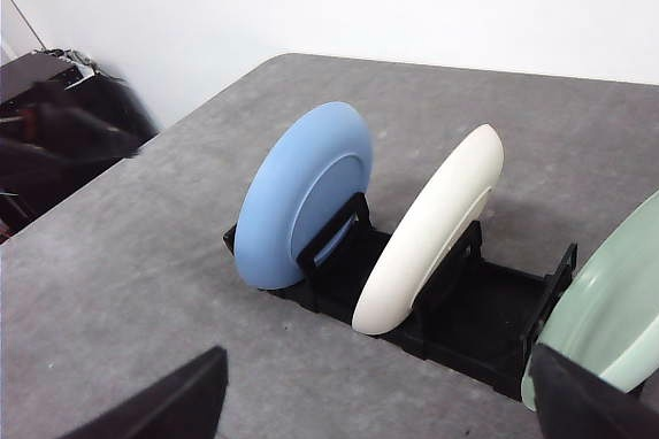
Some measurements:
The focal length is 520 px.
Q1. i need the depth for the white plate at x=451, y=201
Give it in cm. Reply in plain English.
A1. Seen from the camera, the white plate at x=451, y=201 lies at a depth of 32.7 cm.

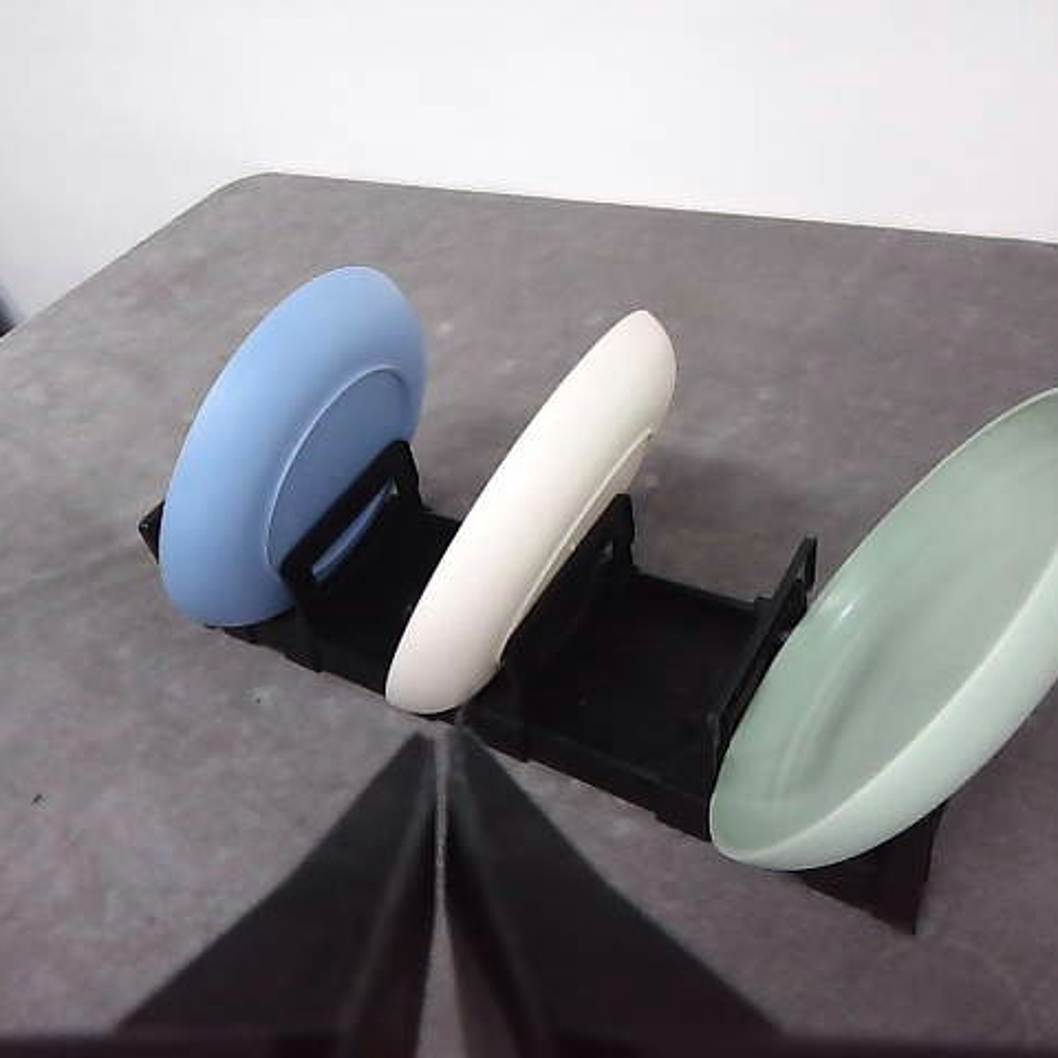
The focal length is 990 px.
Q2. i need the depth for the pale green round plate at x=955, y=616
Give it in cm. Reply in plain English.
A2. Seen from the camera, the pale green round plate at x=955, y=616 lies at a depth of 37.3 cm.

